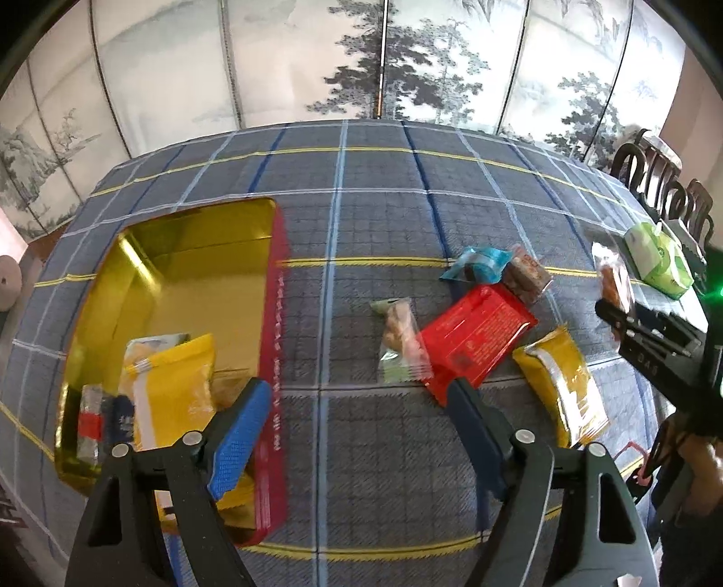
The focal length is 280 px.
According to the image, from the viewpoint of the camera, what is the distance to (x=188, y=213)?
0.20 metres

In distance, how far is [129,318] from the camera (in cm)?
19.3

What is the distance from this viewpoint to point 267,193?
0.936ft

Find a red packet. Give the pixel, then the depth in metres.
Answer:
(474,336), 0.183 metres

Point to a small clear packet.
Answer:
[399,336]

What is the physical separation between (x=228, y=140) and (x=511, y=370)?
0.52 m

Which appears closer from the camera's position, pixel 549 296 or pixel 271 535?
pixel 271 535

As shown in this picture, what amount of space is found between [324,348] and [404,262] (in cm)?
10.1

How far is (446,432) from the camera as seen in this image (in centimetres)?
15.8

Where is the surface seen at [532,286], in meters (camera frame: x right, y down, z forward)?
(0.143, -0.017, 0.200)

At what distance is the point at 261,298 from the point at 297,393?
8.1 centimetres

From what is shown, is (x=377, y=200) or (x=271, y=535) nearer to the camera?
(x=271, y=535)

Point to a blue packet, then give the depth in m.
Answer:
(481, 263), 0.191 m

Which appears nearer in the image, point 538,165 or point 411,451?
point 411,451

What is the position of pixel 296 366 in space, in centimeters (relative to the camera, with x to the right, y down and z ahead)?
(-4.3, 4.0, 18.1)

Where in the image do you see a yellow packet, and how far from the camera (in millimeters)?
[560, 384], 152 millimeters

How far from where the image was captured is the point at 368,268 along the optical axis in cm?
22.7

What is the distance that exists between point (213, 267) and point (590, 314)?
366mm

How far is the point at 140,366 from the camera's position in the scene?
131 millimetres

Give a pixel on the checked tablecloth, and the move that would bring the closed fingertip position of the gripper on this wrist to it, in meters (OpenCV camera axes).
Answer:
[361,203], offset (0.002, -0.141, 0.144)

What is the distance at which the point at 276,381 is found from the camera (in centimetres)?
15.7

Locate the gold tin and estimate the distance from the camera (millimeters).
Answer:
(180, 280), 216 millimeters

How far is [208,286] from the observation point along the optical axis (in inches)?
8.40
